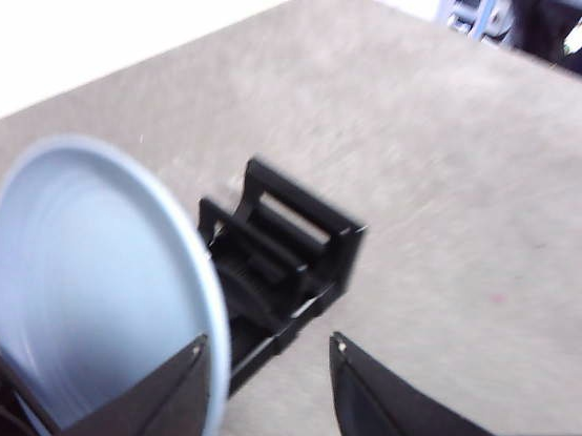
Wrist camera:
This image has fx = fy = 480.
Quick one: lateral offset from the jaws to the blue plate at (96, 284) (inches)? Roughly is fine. 4 in to the left, approximately.
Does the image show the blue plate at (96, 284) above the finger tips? Yes.
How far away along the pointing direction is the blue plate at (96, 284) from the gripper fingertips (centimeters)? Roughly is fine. 14 cm ahead.
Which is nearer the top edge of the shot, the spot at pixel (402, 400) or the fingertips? The fingertips are closer to the top edge than the spot at pixel (402, 400).
